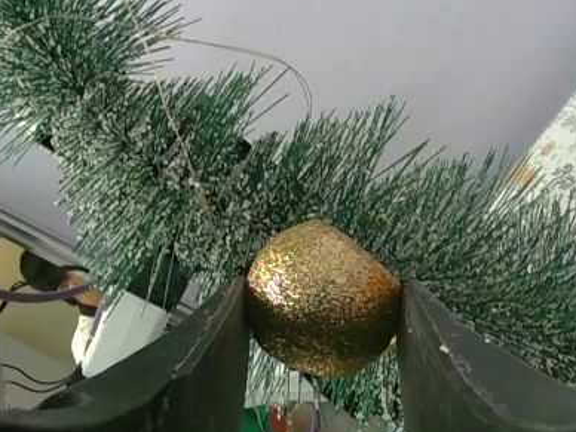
Let me know the depth of the gold glitter bauble located at (321,299).
[A] 13 cm
[B] 8 cm
Answer: A
What distance is the point at (389,331) from the camera at?
[A] 5 cm
[B] 3 cm
[C] 10 cm
Answer: C
dist the point at (242,226) to the gold glitter bauble located at (321,299)?
[A] 7 cm
[B] 12 cm
Answer: A
Give the depth of the point at (242,226) relative to the camera.
[A] 31 cm
[B] 19 cm
Answer: B
What distance separates the point at (567,43) from the camera?
[A] 67 cm
[B] 117 cm
Answer: A
What's the depth of the point at (86,392) in this frame?
[A] 4 cm
[B] 8 cm
Answer: B
